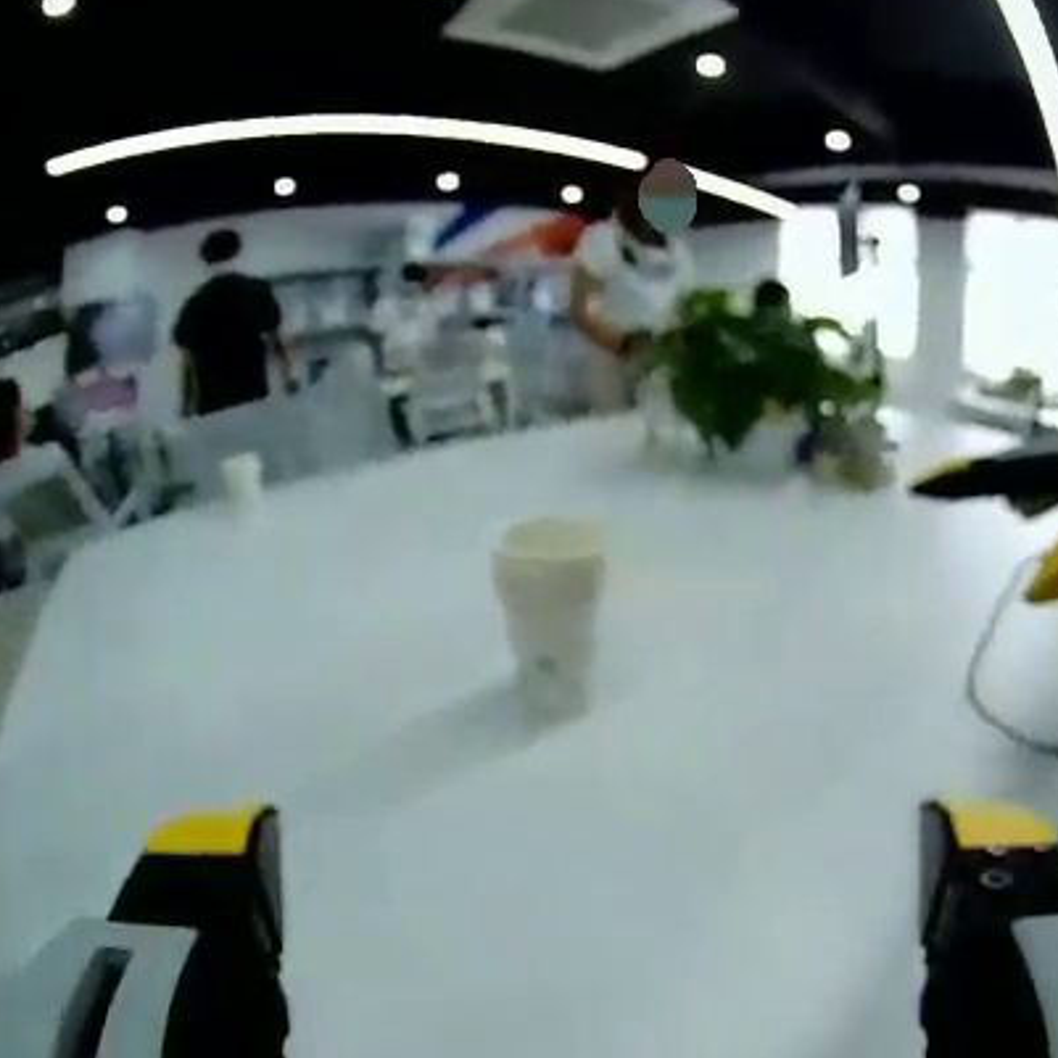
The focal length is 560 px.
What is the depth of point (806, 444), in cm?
92.7
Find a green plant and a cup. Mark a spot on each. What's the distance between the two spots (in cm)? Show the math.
Green plant: pixel (734, 365), depth: about 81.2 cm
Cup: pixel (555, 581), depth: about 33.3 cm
Difference in the image plane: about 41.5 cm
Depth difference = 81.2 - 33.3 = 47.9 cm
Straight-line distance = sqrt(difference in the image plane^2 + depth difference^2) = sqrt(41.5^2 + 47.9^2) = 63.4 cm
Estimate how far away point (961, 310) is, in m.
4.345
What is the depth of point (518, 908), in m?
0.246
